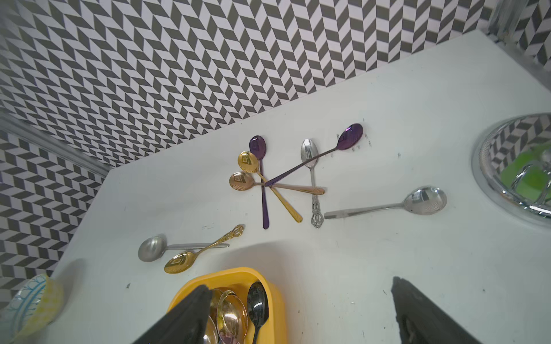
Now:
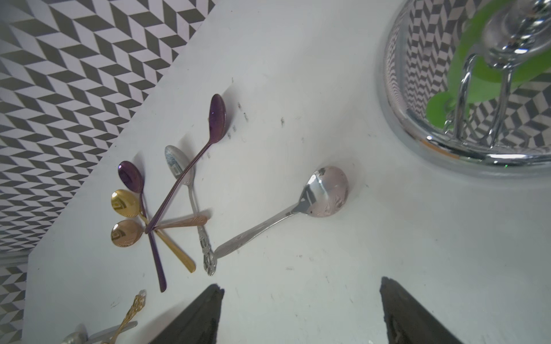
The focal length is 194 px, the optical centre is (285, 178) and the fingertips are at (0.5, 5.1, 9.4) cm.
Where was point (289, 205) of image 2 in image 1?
[395, 202]
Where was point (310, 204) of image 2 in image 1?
[412, 205]
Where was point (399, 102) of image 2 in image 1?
[489, 170]
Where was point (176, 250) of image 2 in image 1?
[286, 204]
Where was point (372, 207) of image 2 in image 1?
[457, 219]
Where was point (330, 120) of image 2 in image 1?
[435, 164]
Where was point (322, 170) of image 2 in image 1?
[427, 189]
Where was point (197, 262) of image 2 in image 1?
[304, 217]
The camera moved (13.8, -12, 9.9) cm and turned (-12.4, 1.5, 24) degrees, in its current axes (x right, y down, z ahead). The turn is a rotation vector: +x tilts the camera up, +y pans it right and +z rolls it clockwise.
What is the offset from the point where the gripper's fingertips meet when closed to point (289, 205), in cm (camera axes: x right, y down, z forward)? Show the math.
Same point in image 1: (395, 202)
Lens distortion: small
Corrected for the turn = (395, 202) rotated by (12.4, -1.5, -24) degrees = (382, 115)
Parallax in x = 382 - 289 = 93 px
Pixels from centre = 382 - 285 = 97 px
Depth = (focal length * move right - pixels from centre * move ahead) / parallax = (194 * 13.8 - 97 * 9.9) / 93 = (2677.2 - 960.3) / 93 = 1716.9 / 93 = 18.5 cm
Right of the camera: about 0.4 cm
Down from the camera: about 2.4 cm
From the fingertips = (right, down, depth) - fingertips = (0.4, 2.4, 18.5) - (0.5, 5.1, 9.4) = (-0.1, -2.7, 9.1) cm
Is that point where the fingertips would close? no
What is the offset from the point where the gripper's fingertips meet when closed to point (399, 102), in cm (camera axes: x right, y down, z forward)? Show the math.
Same point in image 1: (489, 170)
Lens distortion: small
Corrected for the turn = (489, 170) rotated by (12.4, -1.5, -24) degrees = (464, 41)
Parallax in x = 464 - 399 = 65 px
Pixels from centre = 464 - 285 = 179 px
Depth = (focal length * move right - pixels from centre * move ahead) / parallax = (194 * 13.8 - 179 * 9.9) / 65 = (2677.2 - 1772.1) / 65 = 905.1 / 65 = 13.9 cm
Right of the camera: about 8.1 cm
Down from the camera: about -5.2 cm
From the fingertips = (right, down, depth) - fingertips = (8.1, -5.2, 13.9) - (0.5, 5.1, 9.4) = (7.6, -10.3, 4.5) cm
Is that point where the fingertips would close? no
